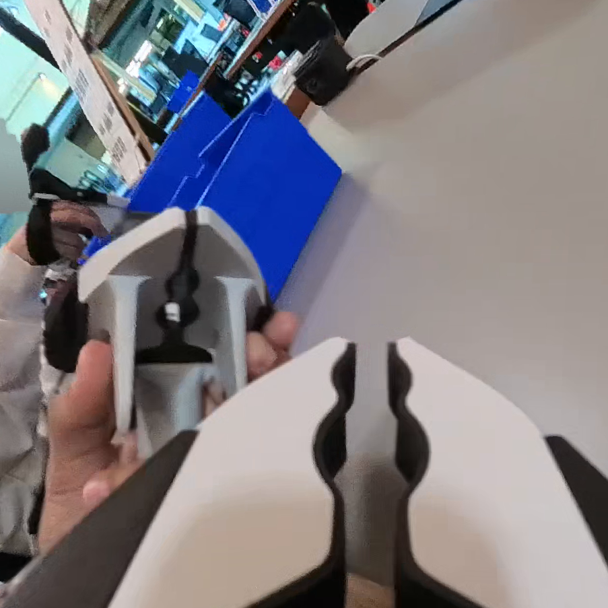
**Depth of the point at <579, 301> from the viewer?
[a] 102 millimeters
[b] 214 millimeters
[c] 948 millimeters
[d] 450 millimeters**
b

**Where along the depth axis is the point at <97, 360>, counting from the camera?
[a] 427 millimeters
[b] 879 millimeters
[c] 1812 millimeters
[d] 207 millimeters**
d

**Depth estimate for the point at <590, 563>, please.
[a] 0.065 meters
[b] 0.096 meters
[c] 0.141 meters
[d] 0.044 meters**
a

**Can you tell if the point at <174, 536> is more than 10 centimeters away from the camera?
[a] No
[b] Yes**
a

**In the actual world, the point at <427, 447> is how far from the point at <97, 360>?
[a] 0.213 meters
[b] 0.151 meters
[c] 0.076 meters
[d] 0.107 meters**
b

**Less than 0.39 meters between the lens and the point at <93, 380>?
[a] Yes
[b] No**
a

